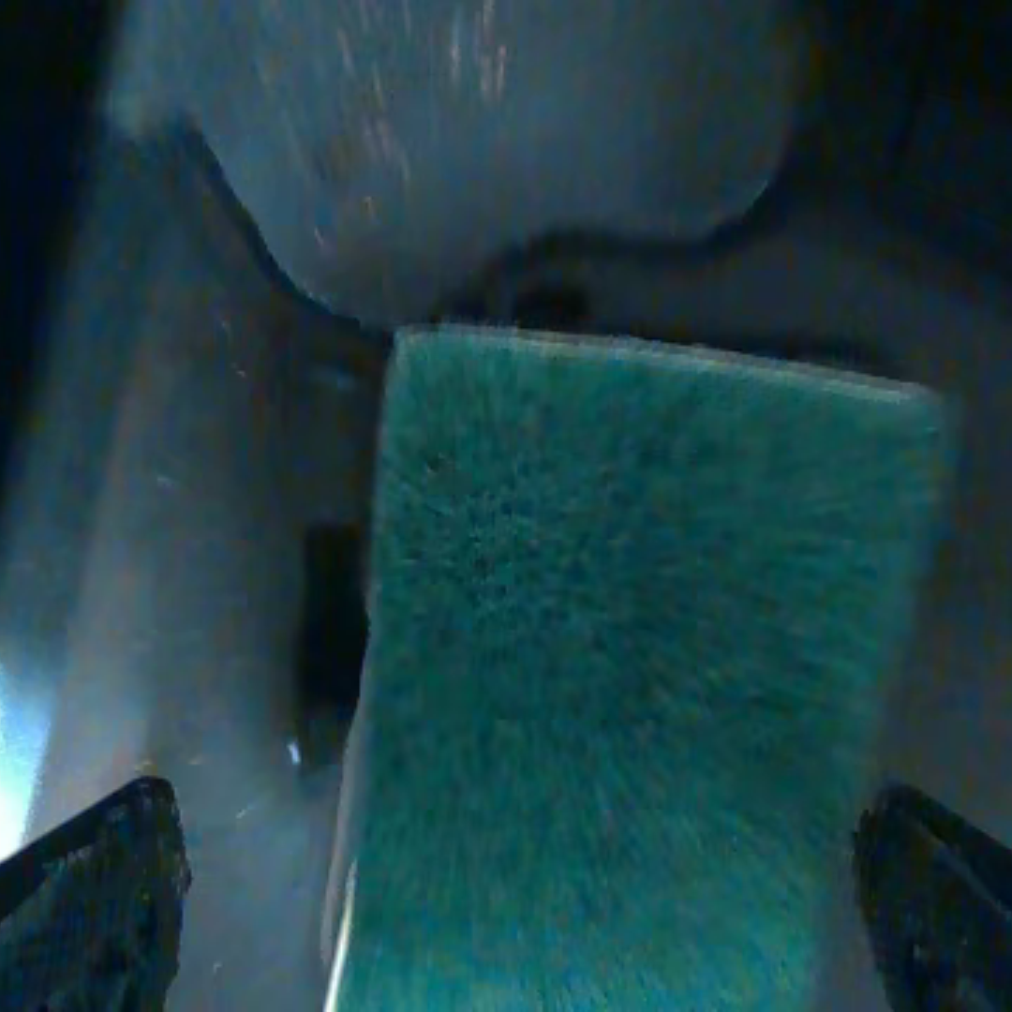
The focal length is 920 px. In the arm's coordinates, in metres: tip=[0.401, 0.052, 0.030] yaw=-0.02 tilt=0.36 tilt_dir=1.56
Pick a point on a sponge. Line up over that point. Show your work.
Sponge: at (645, 647)
Where the gripper would land: (515, 825)
Gap right in the image: about 0.013 m
Gap up in the image: about 0.019 m
Image right, in the arm's axes = (cos(yaw), sin(yaw)) = (cos(-0.02), sin(-0.02)) = (1.000, -0.020)
Image up, in the arm's axes = (-sin(yaw), cos(yaw)) = (0.020, 1.000)
Move = gap right * image right + gap up * image up = 0.013 * (1.000, -0.020) + 0.019 * (0.020, 1.000) = (0.013, 0.019) m
Target = tip + move = (0.401, 0.052) + (0.013, 0.019) = (0.414, 0.071) m
Length of the move = sqrt(0.013^2 + 0.019^2) = 0.023 m
Lined up before moving (within 0.02 m)? 0.023 >= 0.02, so no
